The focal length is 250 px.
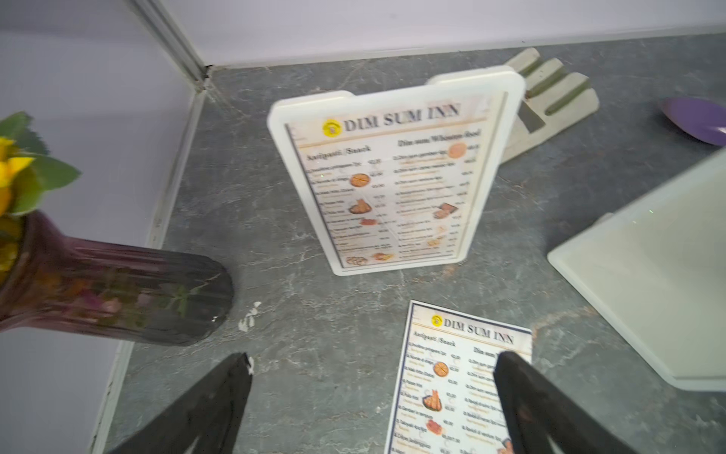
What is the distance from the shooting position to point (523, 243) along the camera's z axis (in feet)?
1.089

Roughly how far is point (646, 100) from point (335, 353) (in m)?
0.571

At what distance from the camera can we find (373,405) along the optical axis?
0.943ft

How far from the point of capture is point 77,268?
192mm

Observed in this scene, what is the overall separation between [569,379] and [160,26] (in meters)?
0.768

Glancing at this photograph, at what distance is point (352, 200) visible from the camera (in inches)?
9.04

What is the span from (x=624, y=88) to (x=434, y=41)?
310mm

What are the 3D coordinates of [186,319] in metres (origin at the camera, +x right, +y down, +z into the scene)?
(-0.215, 0.108, 0.305)

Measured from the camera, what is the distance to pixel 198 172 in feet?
1.372

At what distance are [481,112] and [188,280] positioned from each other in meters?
0.347

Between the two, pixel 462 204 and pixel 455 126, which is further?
pixel 462 204

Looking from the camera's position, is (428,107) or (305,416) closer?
(428,107)

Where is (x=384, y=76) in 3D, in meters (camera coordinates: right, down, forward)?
(0.032, -0.243, 0.451)

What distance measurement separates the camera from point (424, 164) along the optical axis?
204 millimetres

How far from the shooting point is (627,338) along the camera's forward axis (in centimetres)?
28.4

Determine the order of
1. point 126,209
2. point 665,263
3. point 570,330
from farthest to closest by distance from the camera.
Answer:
point 126,209, point 570,330, point 665,263

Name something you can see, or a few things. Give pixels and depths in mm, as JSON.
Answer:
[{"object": "filled holder", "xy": [392, 177], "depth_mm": 212}]

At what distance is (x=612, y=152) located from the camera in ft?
1.193
